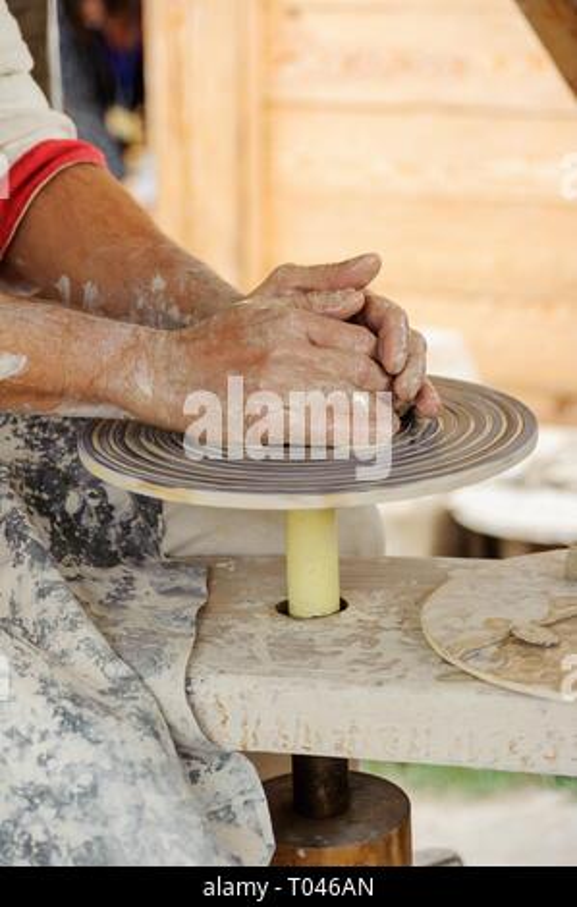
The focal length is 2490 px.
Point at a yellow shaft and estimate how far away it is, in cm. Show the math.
Position in the image: (313, 564)
Endpoints: (311, 510), (313, 616)
Span in pixels = sqrt((313 - 311)**2 + (616 - 510)**2) = 106 px
Actual span ~ 7.5 cm
Distance = focal length * actual span / span in pixels = 2490 * 7.5 / 106 = 176.2 cm
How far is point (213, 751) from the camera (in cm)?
170.9
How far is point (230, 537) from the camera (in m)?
1.913
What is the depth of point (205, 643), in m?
1.731
